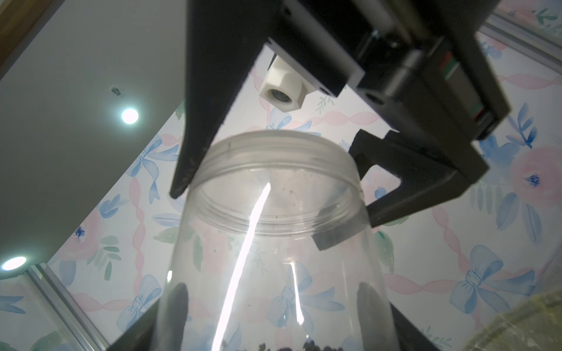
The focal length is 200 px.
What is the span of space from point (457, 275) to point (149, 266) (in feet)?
2.462

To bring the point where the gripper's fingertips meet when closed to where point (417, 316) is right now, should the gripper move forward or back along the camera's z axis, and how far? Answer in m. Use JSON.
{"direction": "forward", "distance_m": 0.340}

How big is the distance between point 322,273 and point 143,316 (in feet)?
0.218

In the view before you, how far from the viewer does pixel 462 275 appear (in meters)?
0.438

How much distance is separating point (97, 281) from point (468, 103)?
0.771m

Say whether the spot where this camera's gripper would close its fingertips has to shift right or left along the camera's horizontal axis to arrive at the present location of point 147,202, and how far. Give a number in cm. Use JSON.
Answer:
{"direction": "left", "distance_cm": 36.4}

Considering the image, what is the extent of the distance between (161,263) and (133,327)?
0.548 metres

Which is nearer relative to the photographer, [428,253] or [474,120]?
[474,120]

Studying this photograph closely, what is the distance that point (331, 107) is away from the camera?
0.531 m

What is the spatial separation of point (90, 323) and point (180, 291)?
2.209 ft

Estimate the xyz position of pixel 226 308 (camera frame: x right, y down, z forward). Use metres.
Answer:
(-0.017, 0.040, 0.065)

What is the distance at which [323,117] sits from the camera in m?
0.531

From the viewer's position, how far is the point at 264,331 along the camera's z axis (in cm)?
6.3

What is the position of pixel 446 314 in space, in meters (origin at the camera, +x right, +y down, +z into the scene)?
(0.374, 0.279, 0.430)

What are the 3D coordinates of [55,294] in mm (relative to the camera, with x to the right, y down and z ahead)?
(-566, 276, 499)

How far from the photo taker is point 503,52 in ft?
1.591

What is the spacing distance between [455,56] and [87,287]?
79.7 centimetres

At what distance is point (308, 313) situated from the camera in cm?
6.6

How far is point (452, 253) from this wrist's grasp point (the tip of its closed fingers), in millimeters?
545

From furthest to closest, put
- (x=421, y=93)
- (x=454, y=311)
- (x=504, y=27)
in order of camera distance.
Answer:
(x=504, y=27)
(x=454, y=311)
(x=421, y=93)

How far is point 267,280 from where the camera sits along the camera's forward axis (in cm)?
6.8

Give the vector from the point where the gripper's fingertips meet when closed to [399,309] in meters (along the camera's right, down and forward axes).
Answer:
(0.278, 0.225, 0.347)

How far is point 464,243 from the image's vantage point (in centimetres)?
44.7

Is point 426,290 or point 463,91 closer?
point 463,91

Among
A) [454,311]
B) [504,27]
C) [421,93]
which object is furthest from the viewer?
[504,27]

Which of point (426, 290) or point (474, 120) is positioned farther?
point (426, 290)

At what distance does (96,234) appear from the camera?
0.553m
